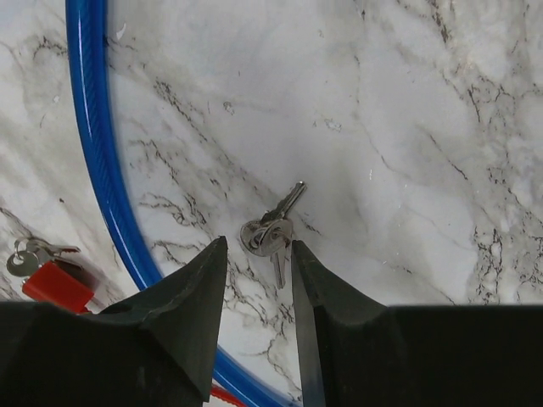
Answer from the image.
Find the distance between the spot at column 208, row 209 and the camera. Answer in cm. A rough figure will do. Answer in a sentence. Relative to the camera, the spot at column 208, row 209 sits at a depth of 16 cm.
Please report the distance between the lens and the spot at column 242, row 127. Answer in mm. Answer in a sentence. In camera coordinates, the spot at column 242, row 127 has a depth of 142 mm.
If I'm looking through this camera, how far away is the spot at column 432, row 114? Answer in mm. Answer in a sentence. The range from the camera to the spot at column 432, row 114 is 128 mm.
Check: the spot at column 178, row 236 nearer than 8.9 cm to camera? no
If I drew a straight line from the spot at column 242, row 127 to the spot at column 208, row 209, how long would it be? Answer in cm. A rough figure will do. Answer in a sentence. Measured point to point, the spot at column 242, row 127 and the spot at column 208, row 209 are 5 cm apart.
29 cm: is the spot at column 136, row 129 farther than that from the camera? no
